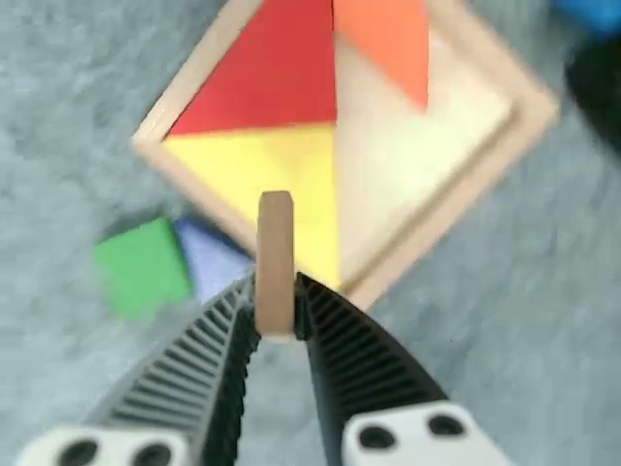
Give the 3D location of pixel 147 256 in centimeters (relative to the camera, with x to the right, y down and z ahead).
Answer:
(-6.9, 0.9, 18.6)

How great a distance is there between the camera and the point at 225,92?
0.557 ft

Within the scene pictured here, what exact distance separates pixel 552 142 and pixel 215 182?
0.455 feet

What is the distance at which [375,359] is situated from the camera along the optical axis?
95 mm

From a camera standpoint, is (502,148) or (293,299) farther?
(502,148)

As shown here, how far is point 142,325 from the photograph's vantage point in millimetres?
207

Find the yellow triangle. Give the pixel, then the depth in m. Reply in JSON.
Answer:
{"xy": [244, 160], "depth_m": 0.176}

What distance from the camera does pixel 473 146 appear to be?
0.588ft

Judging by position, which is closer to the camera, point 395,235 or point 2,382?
point 395,235

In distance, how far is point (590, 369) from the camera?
205 mm

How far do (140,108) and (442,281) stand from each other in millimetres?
150

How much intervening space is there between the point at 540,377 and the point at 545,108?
123 mm

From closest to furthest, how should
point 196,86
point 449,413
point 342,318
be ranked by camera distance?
point 449,413, point 342,318, point 196,86

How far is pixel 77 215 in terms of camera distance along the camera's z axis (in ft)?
0.640

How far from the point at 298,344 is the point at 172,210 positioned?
8.4cm

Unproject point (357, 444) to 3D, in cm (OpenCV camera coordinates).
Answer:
(0.8, 3.4, 7.1)

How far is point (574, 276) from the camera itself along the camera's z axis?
0.194 metres

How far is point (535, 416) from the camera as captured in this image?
212 mm
